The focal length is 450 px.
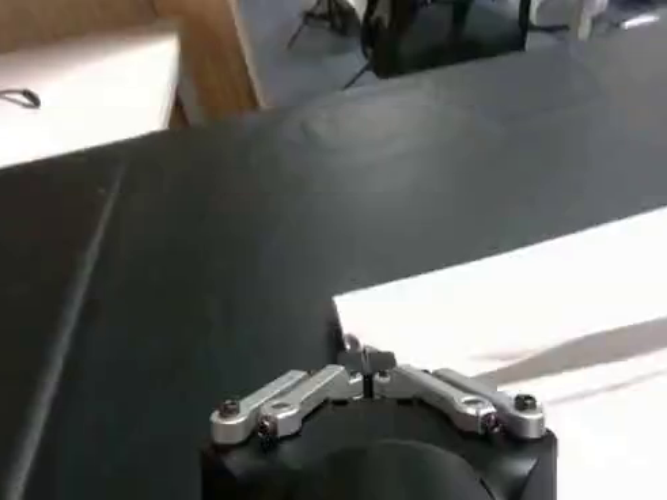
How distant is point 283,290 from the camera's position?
34.2cm

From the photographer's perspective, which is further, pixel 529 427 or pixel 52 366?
pixel 52 366

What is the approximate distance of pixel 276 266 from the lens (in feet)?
1.189

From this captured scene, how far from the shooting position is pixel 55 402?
299 mm

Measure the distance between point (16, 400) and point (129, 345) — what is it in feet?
0.252

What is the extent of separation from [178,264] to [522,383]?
0.283 meters

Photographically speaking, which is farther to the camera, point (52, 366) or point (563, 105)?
point (563, 105)

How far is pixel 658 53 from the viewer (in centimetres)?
50.7

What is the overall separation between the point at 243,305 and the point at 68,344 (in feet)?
0.438

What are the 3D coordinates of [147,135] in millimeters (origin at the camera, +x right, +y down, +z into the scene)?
(-239, -147, 578)

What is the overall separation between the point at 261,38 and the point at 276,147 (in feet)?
10.826

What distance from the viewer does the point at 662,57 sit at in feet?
1.636

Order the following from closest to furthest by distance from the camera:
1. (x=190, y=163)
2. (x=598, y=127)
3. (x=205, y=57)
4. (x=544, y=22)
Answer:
(x=598, y=127) → (x=190, y=163) → (x=205, y=57) → (x=544, y=22)

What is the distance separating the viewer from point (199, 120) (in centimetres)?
115.5

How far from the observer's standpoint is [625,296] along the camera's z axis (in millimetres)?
260

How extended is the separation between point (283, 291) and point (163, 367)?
3.85 inches

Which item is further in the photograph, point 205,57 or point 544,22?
point 544,22

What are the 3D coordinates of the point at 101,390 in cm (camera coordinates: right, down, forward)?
(-15.5, 9.4, 30.1)

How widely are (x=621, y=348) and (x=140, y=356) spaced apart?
30.1 centimetres

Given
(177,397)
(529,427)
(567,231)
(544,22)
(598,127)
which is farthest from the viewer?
(544,22)

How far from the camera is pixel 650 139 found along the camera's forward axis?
15.75 inches

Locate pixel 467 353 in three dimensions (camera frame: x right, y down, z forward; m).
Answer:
(0.073, 0.057, 0.242)

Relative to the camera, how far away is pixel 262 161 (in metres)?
0.484
